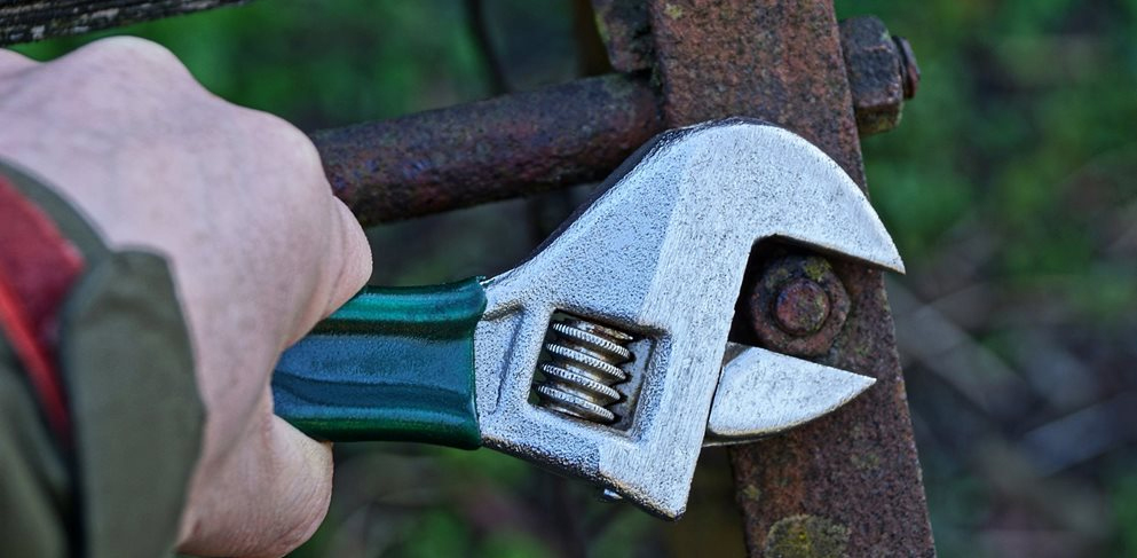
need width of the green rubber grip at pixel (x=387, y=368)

about 0.030 meters

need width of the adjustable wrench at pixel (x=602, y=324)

about 0.060 meters

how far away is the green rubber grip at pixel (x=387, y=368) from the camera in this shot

about 0.364 meters

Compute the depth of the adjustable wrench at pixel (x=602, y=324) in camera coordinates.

about 0.363 meters

